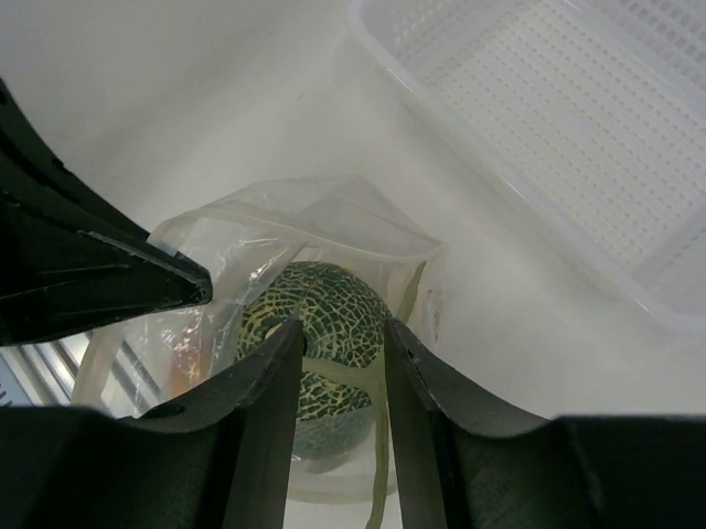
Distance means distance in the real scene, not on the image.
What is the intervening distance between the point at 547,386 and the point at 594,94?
0.27m

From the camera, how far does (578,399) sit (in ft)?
1.12

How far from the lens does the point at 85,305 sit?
0.19 meters

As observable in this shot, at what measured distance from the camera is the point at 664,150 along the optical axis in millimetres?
383

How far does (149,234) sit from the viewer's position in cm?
19.4

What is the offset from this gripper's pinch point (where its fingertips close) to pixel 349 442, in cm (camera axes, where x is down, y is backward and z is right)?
(7.1, -7.7, 0.2)

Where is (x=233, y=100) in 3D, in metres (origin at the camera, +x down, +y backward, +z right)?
(-0.170, -0.436, -0.121)

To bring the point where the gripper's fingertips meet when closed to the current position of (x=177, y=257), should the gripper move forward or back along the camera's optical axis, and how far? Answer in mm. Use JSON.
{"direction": "forward", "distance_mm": 47}

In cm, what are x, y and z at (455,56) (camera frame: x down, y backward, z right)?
(-20.8, -42.2, 10.0)

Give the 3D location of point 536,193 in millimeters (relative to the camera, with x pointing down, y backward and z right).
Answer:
(-49, -283, 121)

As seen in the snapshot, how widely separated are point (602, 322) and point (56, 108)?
0.57 metres

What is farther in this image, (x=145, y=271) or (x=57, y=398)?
(x=57, y=398)

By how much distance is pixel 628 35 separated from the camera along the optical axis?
40.2cm

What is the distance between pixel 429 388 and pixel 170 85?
46.6cm

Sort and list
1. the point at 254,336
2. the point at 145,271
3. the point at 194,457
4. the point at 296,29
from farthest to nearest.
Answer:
the point at 296,29 > the point at 254,336 > the point at 145,271 > the point at 194,457

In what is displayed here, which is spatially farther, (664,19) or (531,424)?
(664,19)

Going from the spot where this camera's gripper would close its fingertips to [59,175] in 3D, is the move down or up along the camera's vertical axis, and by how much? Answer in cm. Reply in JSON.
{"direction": "up", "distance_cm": 5.8}

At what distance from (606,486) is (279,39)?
49.9cm

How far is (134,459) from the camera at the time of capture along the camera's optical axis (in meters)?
0.04

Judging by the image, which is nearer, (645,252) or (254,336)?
(254,336)

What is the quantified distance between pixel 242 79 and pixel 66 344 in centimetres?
30.6

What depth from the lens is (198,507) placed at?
55 millimetres

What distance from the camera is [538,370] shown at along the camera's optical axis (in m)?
0.35

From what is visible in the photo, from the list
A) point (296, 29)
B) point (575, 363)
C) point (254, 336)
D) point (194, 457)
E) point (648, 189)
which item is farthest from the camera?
point (296, 29)

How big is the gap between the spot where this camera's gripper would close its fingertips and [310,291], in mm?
89

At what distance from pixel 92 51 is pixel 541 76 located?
0.47m

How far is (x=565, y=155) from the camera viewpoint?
0.39 metres
